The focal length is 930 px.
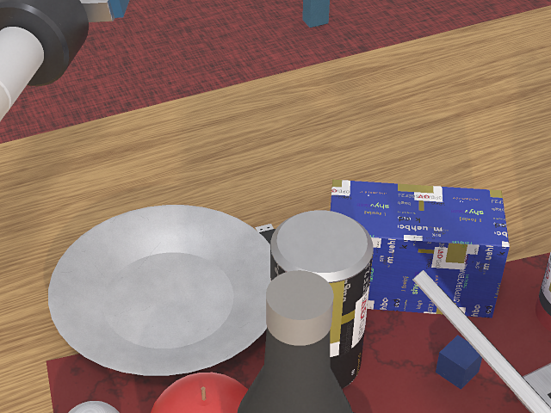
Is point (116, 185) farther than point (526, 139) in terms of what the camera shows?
No

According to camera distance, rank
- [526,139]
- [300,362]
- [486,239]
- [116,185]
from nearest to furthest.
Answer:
[300,362] → [486,239] → [116,185] → [526,139]

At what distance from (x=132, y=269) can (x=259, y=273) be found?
103mm

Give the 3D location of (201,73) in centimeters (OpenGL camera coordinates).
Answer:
(-20.3, 36.6, -256.7)

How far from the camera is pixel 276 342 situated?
41.9cm

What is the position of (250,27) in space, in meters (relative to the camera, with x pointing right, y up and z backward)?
(-0.072, 0.530, -2.752)

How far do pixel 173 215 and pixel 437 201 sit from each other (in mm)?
218

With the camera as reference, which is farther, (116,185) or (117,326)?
(116,185)

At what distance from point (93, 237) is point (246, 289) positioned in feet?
0.43

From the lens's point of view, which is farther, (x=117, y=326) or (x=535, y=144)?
(x=535, y=144)

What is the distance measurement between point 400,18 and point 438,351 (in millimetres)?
2229

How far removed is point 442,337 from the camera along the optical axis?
0.70 metres

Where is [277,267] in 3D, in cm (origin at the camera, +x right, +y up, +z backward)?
(0.1, -3.8, -58.9)

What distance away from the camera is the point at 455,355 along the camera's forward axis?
654 mm

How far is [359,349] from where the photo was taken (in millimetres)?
643

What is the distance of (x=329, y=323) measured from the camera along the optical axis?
1.362 feet

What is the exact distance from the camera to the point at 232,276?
0.73 metres

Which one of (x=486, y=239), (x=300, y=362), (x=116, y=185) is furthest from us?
(x=116, y=185)

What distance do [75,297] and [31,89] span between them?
190.5 cm

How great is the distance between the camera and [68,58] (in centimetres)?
73.8

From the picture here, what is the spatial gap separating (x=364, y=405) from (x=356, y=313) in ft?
0.26

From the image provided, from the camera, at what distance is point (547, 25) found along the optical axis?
3.396 feet

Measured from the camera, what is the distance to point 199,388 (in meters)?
0.57
